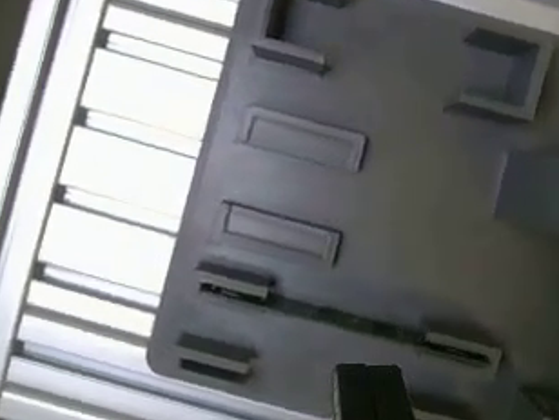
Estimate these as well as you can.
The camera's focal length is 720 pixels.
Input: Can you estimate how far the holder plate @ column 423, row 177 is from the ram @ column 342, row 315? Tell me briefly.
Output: The distance is about 7.7 cm.
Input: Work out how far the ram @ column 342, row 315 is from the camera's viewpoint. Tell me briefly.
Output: It's about 34.7 cm away.
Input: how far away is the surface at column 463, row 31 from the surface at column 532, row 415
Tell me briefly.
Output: I get 18.0 cm.
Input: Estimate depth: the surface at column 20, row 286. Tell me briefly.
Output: 36.2 cm from the camera.
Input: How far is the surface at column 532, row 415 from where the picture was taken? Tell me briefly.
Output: The surface at column 532, row 415 sits about 32.2 cm away.
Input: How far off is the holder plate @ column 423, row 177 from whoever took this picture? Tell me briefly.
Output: 34.0 cm.
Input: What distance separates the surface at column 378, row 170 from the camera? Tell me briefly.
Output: The depth is 34.1 cm.
